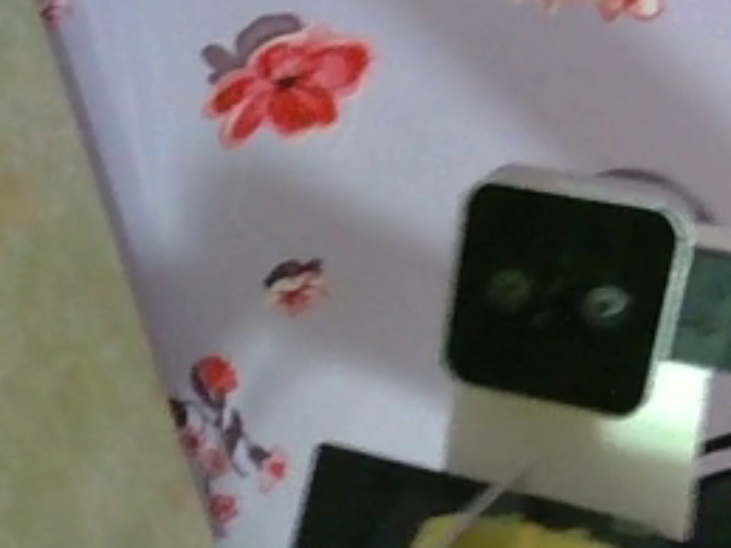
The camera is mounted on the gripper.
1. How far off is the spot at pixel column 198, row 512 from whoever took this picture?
71 centimetres
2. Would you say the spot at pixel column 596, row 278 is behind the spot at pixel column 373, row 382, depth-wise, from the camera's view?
no
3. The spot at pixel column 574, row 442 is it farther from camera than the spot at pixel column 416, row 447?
no
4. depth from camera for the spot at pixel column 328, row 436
77 centimetres
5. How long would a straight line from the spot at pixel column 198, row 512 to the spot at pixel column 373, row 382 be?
15 centimetres
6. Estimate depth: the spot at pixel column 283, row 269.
78 centimetres
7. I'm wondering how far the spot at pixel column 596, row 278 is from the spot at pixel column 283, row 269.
57 centimetres
